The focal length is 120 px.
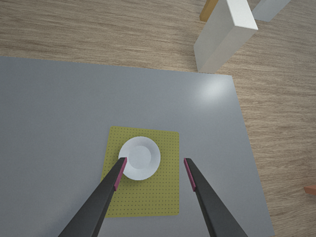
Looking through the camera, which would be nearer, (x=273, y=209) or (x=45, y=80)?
(x=45, y=80)

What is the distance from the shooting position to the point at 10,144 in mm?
355

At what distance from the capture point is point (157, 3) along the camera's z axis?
1647mm

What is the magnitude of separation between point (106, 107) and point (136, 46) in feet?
3.999

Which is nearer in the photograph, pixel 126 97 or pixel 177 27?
pixel 126 97

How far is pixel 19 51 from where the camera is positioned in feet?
3.548

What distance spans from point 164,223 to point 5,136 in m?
0.563

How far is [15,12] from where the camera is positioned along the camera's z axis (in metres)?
1.186

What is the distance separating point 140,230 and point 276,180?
61.68 inches

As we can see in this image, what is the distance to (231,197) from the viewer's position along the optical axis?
17.20 inches

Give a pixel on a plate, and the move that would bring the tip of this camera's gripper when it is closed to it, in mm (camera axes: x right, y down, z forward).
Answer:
[140, 158], offset (-58, 90, 267)

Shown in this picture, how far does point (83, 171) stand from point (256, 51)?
2.520 m

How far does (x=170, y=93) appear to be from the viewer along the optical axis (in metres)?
0.514

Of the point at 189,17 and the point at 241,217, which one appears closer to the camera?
the point at 241,217

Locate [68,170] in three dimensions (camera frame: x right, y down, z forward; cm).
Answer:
(-27.9, 16.2, 36.4)

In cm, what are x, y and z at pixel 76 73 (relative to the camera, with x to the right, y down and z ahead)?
(-32.0, -17.5, 45.8)

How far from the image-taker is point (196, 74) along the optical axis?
0.574 m

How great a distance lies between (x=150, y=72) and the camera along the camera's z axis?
526 mm
